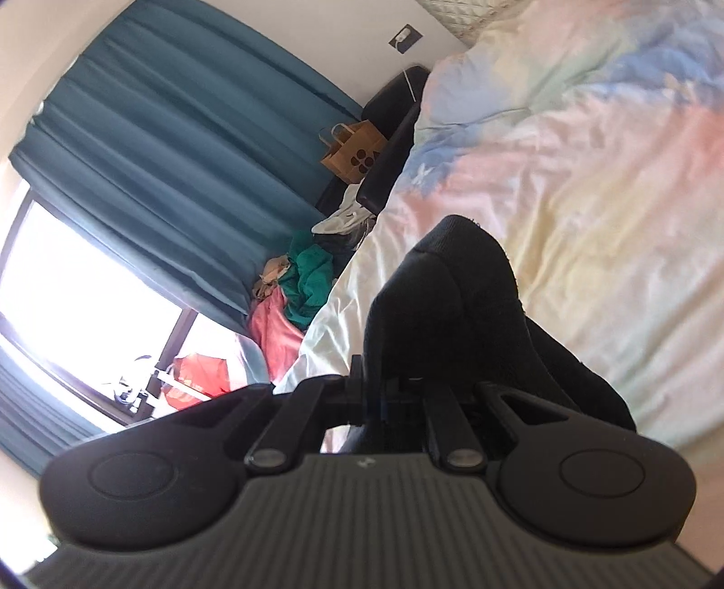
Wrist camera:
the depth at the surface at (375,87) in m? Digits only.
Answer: 1.6
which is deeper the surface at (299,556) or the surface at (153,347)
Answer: surface at (153,347)
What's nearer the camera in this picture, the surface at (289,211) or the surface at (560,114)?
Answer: surface at (560,114)
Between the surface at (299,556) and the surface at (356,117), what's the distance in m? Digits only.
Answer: 2.0
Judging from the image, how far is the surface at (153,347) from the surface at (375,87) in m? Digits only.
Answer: 1.9
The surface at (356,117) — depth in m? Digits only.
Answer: 1.8
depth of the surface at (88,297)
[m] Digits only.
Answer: 1.5
